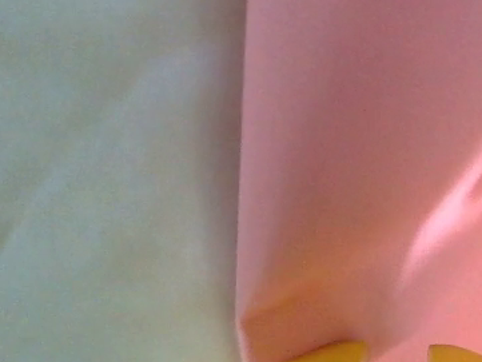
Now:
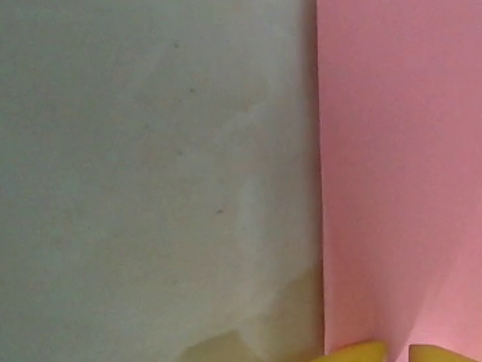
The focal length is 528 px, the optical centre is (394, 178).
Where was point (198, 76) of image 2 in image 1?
out of view
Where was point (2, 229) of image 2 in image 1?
out of view
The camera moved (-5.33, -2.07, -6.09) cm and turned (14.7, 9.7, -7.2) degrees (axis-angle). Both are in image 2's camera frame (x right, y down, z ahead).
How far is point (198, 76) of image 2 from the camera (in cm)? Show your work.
In image 1: out of view, so can't triangulate
Estimated depth ≈ 6.4 cm
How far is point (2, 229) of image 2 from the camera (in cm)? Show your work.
In image 1: out of view, so can't triangulate
Estimated depth ≈ 5.4 cm
